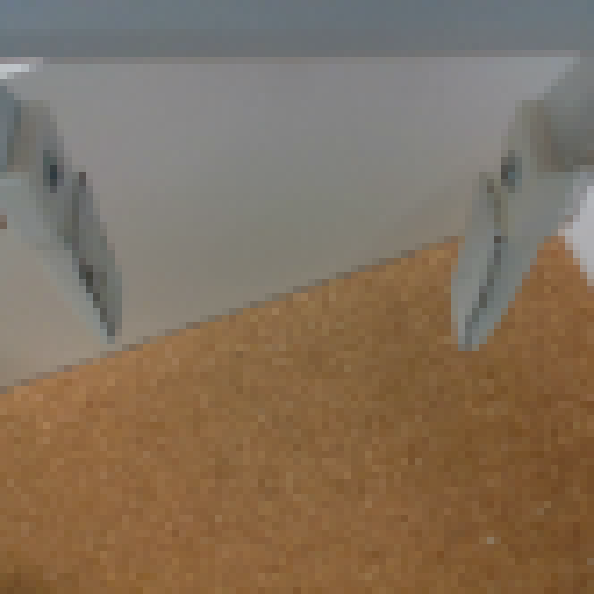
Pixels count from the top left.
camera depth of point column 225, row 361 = 52 centimeters
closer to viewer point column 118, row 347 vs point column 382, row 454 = point column 382, row 454
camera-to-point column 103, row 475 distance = 49 centimeters
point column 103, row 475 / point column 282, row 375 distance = 13 centimeters
